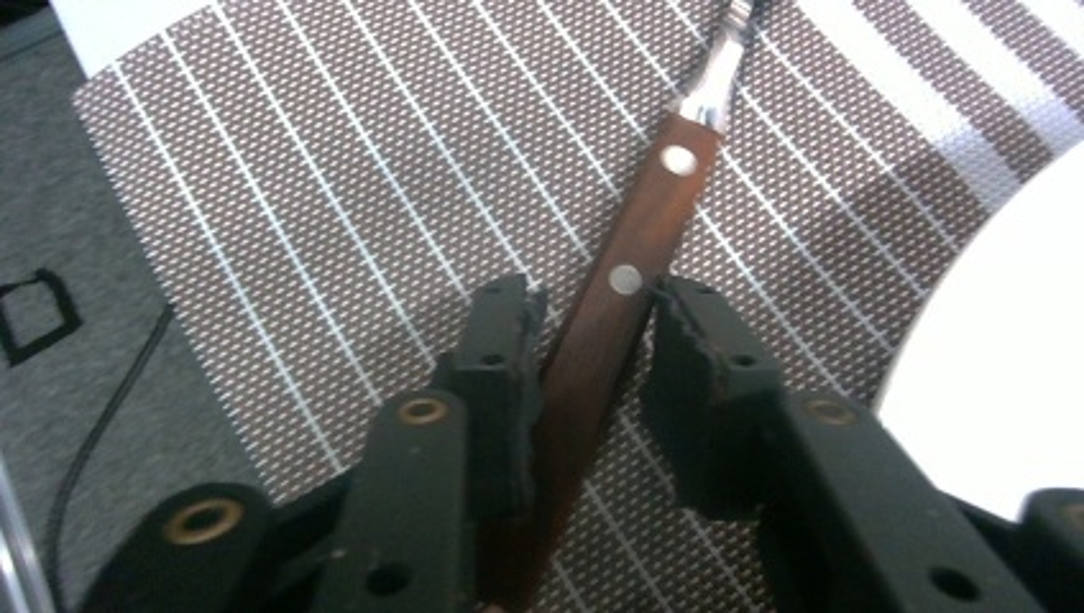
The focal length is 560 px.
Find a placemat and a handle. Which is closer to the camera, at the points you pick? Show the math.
Placemat: pixel (371, 154), depth ≈ 11.6 cm
Handle: pixel (607, 315), depth ≈ 9.4 cm
Depths: 9.4 < 11.6
Answer: handle
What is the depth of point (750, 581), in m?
0.10
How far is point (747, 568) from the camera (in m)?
0.10
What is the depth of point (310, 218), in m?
0.11
